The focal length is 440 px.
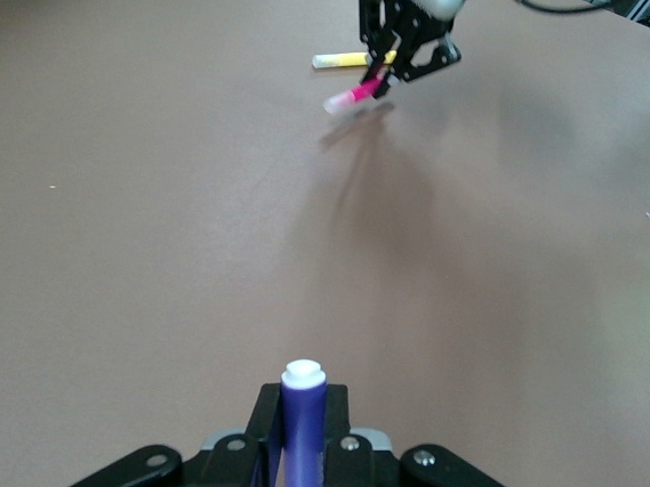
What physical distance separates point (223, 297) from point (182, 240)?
63 millimetres

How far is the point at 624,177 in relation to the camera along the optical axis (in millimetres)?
585

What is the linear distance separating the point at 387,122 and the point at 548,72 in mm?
369

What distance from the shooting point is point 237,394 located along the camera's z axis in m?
0.306

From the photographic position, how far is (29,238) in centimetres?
33.9

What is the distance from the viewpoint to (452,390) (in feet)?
1.131

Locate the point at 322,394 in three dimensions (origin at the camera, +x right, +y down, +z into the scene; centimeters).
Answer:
(-0.1, 5.1, 14.9)

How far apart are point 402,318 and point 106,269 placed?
0.782 ft

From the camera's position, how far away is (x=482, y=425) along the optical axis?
0.333m

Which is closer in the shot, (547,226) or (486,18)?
(547,226)

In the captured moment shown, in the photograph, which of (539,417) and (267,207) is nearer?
(539,417)

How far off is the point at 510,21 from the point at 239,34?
52.5 cm

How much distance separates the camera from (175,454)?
11.4cm

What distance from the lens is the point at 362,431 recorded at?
0.452 feet

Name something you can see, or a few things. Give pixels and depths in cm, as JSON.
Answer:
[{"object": "purple pen", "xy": [301, 432], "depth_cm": 14.8}]

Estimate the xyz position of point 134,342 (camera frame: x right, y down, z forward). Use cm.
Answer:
(-13.4, 7.0, 31.1)

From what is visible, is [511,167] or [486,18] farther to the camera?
[486,18]

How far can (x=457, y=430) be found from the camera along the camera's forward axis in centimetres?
32.6
